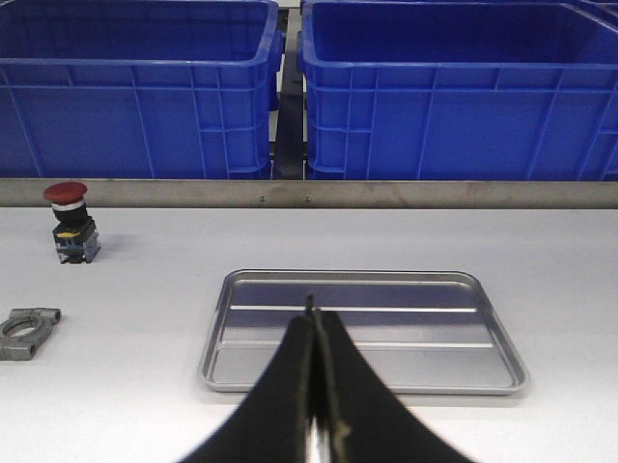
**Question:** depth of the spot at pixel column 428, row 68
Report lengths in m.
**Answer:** around 0.491 m

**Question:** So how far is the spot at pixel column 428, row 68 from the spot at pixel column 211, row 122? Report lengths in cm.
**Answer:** around 24.2 cm

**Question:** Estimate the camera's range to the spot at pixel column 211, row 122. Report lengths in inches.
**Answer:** around 21.1 in

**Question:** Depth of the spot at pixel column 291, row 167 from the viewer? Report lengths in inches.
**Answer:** around 23.5 in

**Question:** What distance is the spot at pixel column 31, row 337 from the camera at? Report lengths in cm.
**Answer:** around 36.6 cm

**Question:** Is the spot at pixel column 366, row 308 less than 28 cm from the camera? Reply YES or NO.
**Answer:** NO

